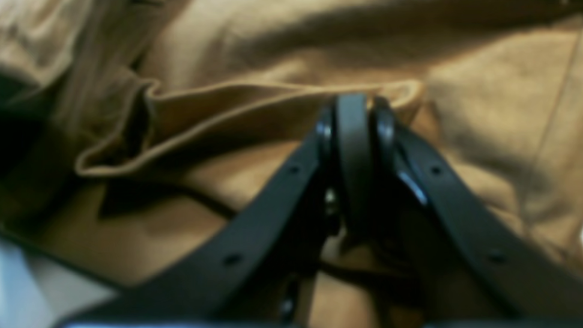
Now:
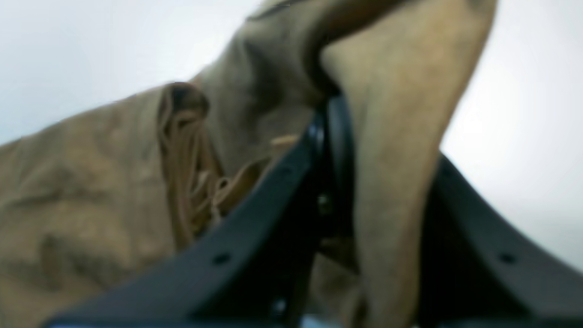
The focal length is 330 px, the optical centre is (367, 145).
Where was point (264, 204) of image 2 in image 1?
on the gripper
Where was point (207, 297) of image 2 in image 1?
on the gripper
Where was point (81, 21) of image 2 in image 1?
out of view
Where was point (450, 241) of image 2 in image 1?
on the gripper
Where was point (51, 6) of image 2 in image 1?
out of view
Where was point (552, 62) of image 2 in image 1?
out of view
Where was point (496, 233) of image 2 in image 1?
on the gripper
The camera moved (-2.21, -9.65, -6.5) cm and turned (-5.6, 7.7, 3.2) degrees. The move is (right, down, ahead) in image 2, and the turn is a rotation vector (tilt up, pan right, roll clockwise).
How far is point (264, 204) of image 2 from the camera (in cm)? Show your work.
Same point in image 1: it moves with the camera, so can't triangulate
Depth by eye ≈ 7.2 cm
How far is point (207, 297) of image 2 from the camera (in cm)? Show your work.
Same point in image 1: it moves with the camera, so can't triangulate
Depth by eye ≈ 4.7 cm
